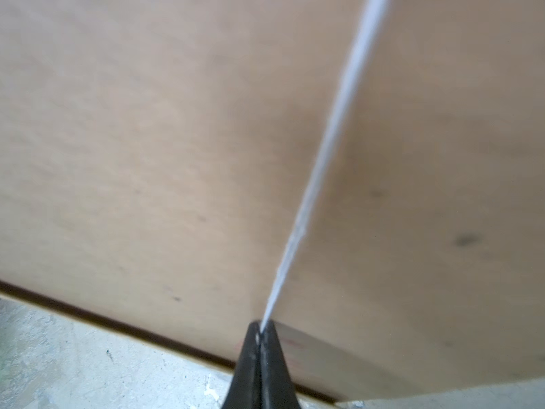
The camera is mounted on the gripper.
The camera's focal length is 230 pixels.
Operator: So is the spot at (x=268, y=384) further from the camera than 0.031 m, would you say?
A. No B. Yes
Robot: B. Yes
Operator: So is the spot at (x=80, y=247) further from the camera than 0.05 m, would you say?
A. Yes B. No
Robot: A. Yes
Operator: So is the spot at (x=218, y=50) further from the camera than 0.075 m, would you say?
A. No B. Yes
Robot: A. No
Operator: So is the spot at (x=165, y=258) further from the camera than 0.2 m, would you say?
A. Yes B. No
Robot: B. No
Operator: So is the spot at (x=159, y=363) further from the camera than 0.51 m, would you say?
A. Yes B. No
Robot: B. No
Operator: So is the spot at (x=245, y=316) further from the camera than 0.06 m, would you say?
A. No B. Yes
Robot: B. Yes
